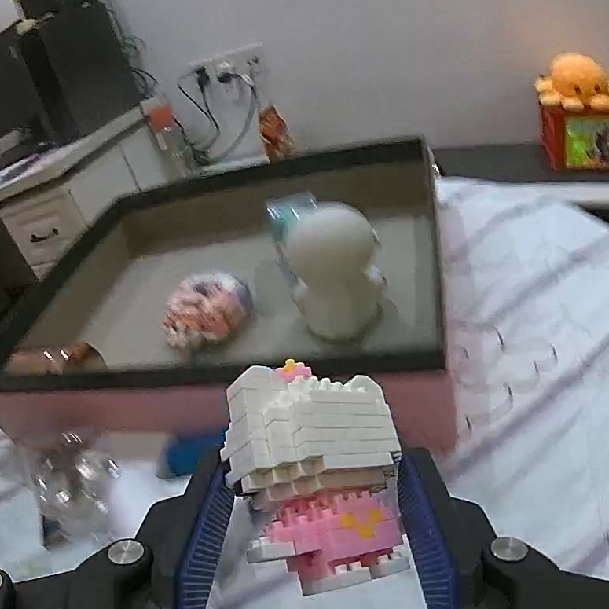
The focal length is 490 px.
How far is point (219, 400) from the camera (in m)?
0.205
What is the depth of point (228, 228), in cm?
41.1
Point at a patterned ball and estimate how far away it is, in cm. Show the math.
Position in the image: (209, 301)
Edges: (162, 328), (249, 290)
Size in the image = √((249 - 162)² + (328 - 290)²) = 95 px
True size ≈ 5.9 cm
Depth = focal length · true size / size in the image = 490 · 5.9 / 95 = 30.4 cm
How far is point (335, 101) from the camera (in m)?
1.258
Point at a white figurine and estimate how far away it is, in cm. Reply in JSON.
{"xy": [335, 273], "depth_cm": 24.2}
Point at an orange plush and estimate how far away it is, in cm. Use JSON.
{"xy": [574, 81], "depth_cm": 87.1}
